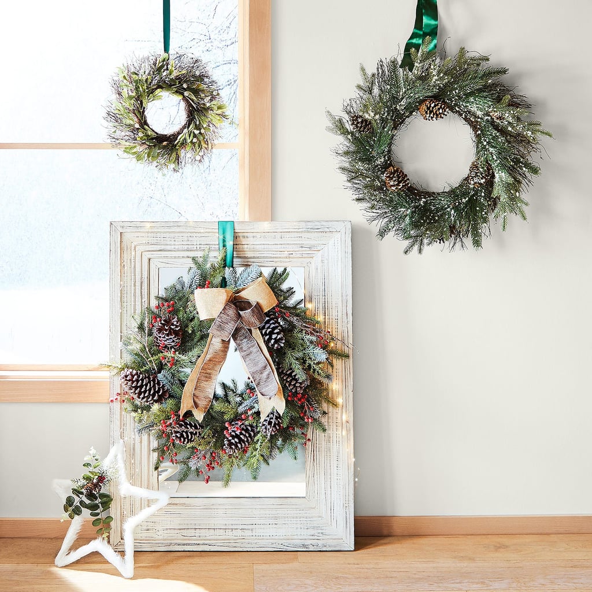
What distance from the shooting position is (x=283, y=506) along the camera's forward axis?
1.54 meters

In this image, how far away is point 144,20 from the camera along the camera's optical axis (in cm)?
165

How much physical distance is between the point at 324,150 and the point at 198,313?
621 mm

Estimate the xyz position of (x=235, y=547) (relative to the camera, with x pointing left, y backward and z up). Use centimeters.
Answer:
(18, -151, -73)

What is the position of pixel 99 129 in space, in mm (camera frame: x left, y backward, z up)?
(629, -1663, 533)

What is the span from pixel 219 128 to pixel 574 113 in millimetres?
1091

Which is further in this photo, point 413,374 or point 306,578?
point 413,374

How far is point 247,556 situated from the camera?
1.49 m

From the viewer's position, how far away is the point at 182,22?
64.5 inches

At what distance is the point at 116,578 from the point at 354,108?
1468mm

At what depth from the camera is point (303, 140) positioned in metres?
1.57

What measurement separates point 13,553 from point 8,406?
1.37ft

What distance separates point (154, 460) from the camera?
60.3 inches

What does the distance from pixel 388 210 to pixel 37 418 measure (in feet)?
4.05

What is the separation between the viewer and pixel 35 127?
1.67m

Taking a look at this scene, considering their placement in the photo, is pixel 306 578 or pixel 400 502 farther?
pixel 400 502

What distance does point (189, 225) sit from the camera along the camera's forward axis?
1.54 meters

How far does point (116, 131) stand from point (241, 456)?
0.99 m

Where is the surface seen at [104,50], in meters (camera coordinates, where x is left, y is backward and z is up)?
(0.61, -1.66, 0.78)

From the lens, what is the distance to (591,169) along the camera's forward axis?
1607mm
